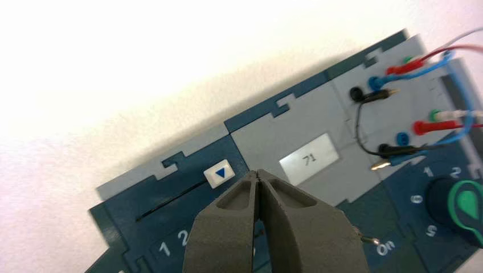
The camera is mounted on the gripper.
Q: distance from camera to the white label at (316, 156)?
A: 205 mm.
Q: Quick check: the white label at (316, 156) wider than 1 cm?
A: Yep.
